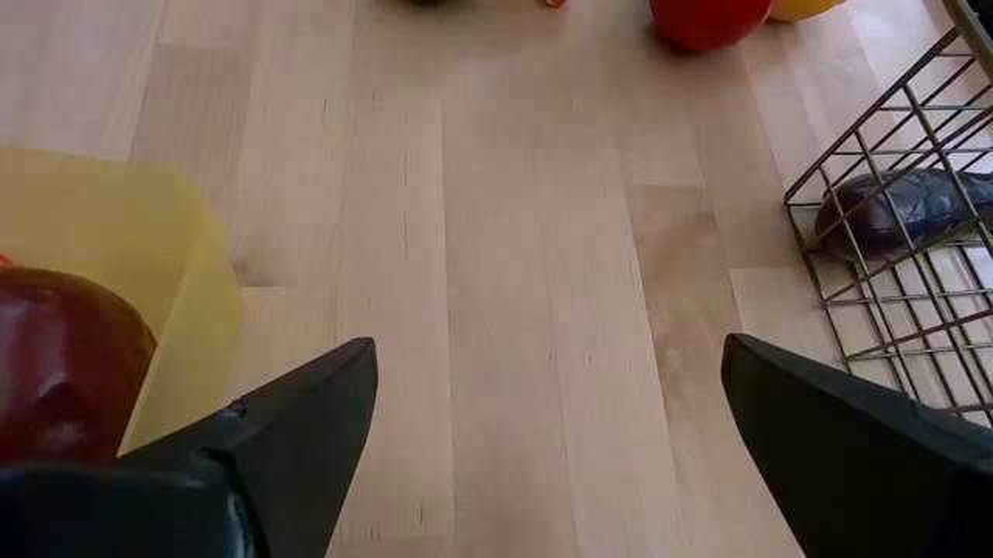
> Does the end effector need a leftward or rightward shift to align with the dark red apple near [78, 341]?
left
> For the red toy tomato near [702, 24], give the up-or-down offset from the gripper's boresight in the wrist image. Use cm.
up 9.0 cm
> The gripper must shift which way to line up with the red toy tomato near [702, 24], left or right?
right
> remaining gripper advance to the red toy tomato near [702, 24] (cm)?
about 21.6 cm
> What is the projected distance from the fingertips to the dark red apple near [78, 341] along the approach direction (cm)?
about 2.4 cm
